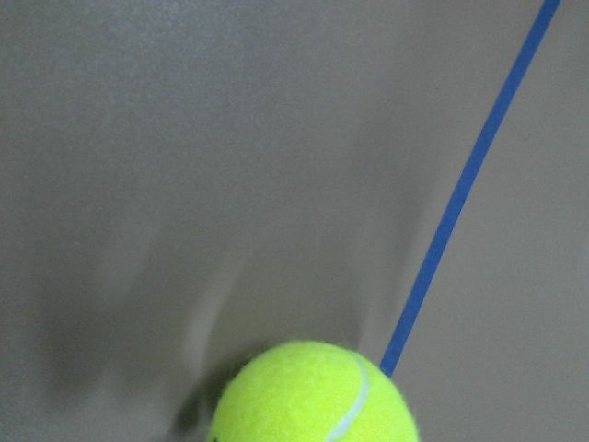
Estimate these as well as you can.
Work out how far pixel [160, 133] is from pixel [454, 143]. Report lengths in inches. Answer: ~5.3 inches
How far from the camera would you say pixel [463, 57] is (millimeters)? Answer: Pixel [463, 57] sits about 196 millimeters away.
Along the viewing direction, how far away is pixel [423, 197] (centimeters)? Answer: About 19.8 centimeters.
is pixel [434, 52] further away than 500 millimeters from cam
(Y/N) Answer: N
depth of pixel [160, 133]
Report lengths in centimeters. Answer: 14.0 centimeters, roughly.
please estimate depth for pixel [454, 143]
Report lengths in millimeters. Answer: Roughly 201 millimeters from the viewpoint.
